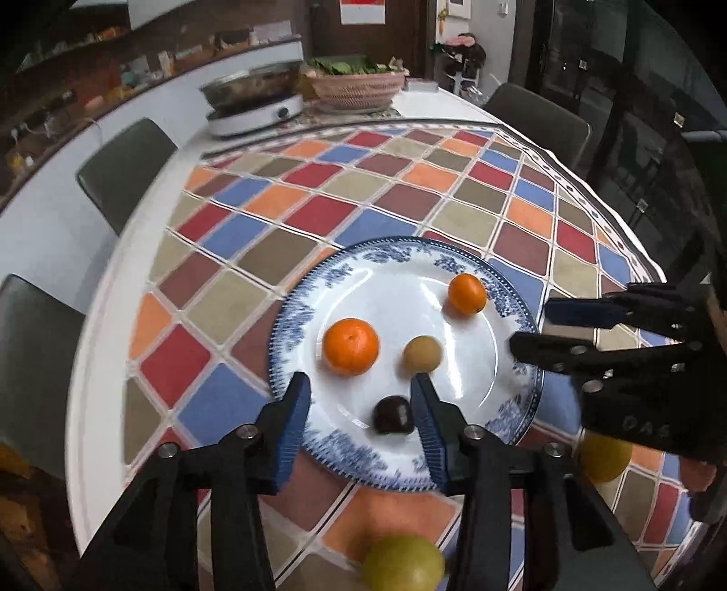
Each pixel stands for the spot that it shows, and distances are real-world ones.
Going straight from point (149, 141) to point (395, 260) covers 84 centimetres.
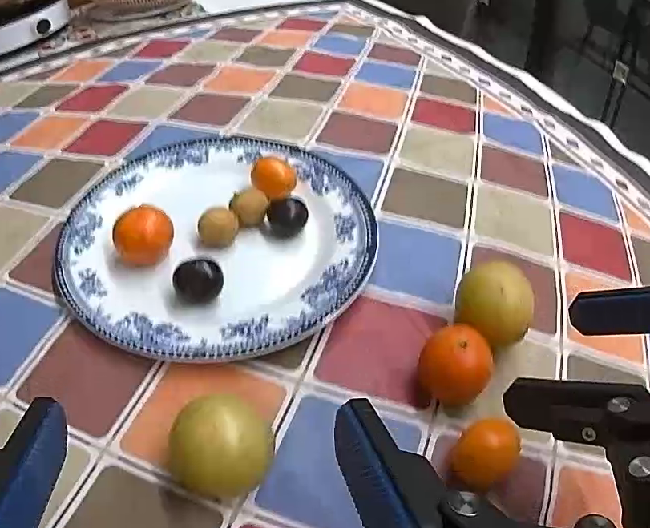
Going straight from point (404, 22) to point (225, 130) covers 44 centimetres.
